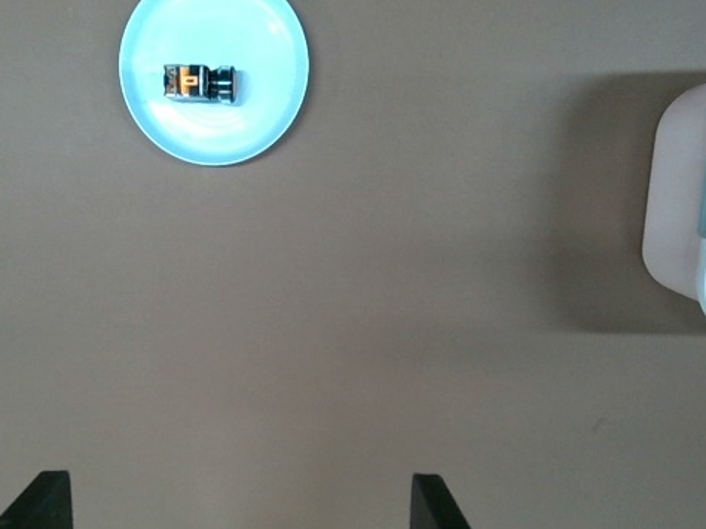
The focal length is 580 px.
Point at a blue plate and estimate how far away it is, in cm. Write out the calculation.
Location: (211, 14)
Opposite edges: (119, 65), (308, 65)
Size in pixels = 308 - 119 = 189 px
True size: about 18.5 cm
Distance = focal length * true size / size in pixels = 580 * 18.5 / 189 = 56.8 cm
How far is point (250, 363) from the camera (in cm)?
62.8
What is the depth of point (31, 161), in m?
0.602
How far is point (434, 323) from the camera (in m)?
0.606
